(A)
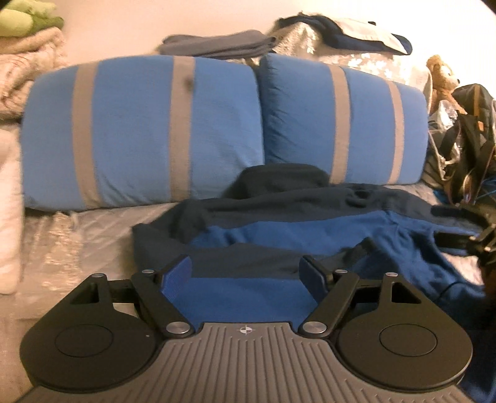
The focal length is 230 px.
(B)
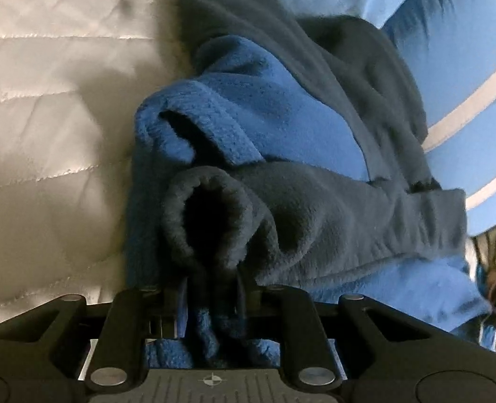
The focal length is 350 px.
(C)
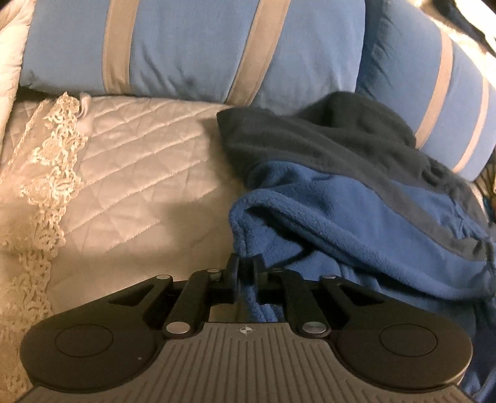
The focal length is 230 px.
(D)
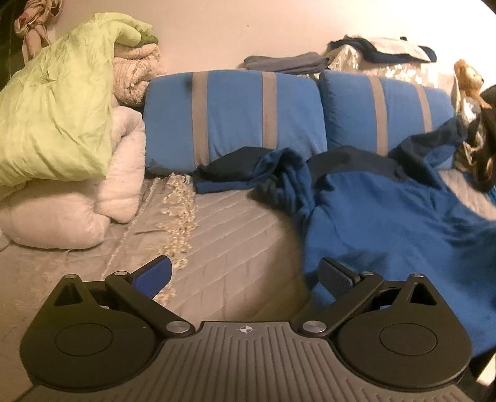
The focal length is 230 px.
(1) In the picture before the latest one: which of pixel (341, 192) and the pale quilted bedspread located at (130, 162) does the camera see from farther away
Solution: The pale quilted bedspread located at (130, 162).
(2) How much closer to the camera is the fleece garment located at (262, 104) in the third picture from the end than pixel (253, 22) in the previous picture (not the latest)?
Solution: 5.8 centimeters.
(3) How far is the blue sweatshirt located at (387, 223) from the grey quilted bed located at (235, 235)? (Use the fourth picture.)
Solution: Approximately 31.4 centimeters.
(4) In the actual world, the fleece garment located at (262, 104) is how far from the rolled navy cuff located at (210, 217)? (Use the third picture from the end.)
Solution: Approximately 7.8 centimeters.
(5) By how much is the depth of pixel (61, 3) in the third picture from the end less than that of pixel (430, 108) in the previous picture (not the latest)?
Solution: 17.7 centimeters.
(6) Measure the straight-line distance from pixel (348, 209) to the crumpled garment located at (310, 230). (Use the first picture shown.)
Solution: Approximately 14.2 centimeters.
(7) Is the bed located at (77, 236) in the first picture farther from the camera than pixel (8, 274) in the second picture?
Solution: Yes.
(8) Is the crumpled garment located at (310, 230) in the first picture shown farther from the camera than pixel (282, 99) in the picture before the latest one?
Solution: Yes.
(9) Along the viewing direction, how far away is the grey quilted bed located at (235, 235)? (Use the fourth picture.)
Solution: Approximately 44.1 centimeters.
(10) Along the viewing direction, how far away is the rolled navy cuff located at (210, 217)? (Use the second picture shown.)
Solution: Approximately 12.8 centimeters.
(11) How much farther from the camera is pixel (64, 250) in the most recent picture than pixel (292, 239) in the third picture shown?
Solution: 22.0 centimeters.
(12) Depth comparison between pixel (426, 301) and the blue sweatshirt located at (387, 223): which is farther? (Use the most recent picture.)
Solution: The blue sweatshirt located at (387, 223).
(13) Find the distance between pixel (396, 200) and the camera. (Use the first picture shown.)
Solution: Approximately 48.9 centimeters.
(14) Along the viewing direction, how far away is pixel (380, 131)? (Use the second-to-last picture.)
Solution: Approximately 31.9 centimeters.
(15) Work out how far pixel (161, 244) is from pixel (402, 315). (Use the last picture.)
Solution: Approximately 41.9 centimeters.
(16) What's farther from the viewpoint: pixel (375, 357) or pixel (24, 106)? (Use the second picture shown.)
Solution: Pixel (24, 106).
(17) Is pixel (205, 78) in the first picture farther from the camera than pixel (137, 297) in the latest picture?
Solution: Yes.
